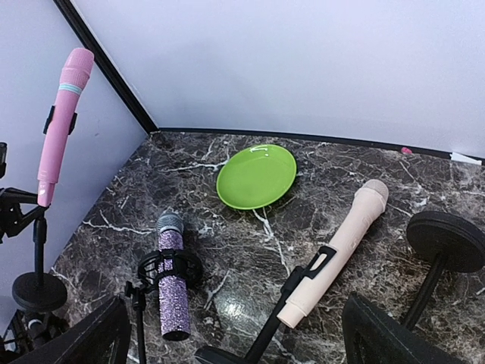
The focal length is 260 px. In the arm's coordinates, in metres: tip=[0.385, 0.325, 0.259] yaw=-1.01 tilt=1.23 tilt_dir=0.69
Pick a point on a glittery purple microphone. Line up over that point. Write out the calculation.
Glittery purple microphone: at (174, 299)
Spot straight below the gripper: (307, 355)
Offset right in the image: about -0.151 m
Offset up in the image: about 0.074 m
Image right, in the arm's axes = (cos(yaw), sin(yaw)) = (cos(-1.01), sin(-1.01)) = (0.532, -0.847)
Image up, in the arm's axes = (-sin(yaw), cos(yaw)) = (0.847, 0.532)
Move = offset right * image right + offset up * image up = -0.151 * (0.532, -0.847) + 0.074 * (0.847, 0.532) = (-0.018, 0.167) m
Goal = tip + move = (0.385, 0.325) + (-0.018, 0.167) = (0.367, 0.492) m
Distance to move = sqrt((-0.018)^2 + 0.167^2) = 0.168 m
Lined up before the move (within 0.02 m)? 0.168 >= 0.02, so no
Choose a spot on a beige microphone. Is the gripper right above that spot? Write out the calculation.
Beige microphone: at (369, 202)
Spot straight below the gripper: (307, 355)
Offset right in the image: about 0.116 m
Offset up in the image: about 0.169 m
Image right, in the arm's axes = (cos(yaw), sin(yaw)) = (cos(-1.01), sin(-1.01)) = (0.532, -0.847)
Image up, in the arm's axes = (-sin(yaw), cos(yaw)) = (0.847, 0.532)
Move = offset right * image right + offset up * image up = 0.116 * (0.532, -0.847) + 0.169 * (0.847, 0.532) = (0.205, -0.008) m
Goal = tip + move = (0.385, 0.325) + (0.205, -0.008) = (0.590, 0.317) m
Distance to move = sqrt(0.205^2 + (-0.008)^2) = 0.205 m
Lined up (within 0.02 m)? 0.205 >= 0.02, so no
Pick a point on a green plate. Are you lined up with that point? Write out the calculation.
Green plate: at (256, 177)
Spot straight below the gripper: (307, 355)
Offset right in the image: about -0.047 m
Offset up in the image: about 0.306 m
Image right, in the arm's axes = (cos(yaw), sin(yaw)) = (cos(-1.01), sin(-1.01)) = (0.532, -0.847)
Image up, in the arm's axes = (-sin(yaw), cos(yaw)) = (0.847, 0.532)
Move = offset right * image right + offset up * image up = -0.047 * (0.532, -0.847) + 0.306 * (0.847, 0.532) = (0.234, 0.203) m
Goal = tip + move = (0.385, 0.325) + (0.234, 0.203) = (0.619, 0.528) m
Distance to move = sqrt(0.234^2 + 0.203^2) = 0.310 m
Lined up (within 0.02 m)? 0.310 >= 0.02, so no
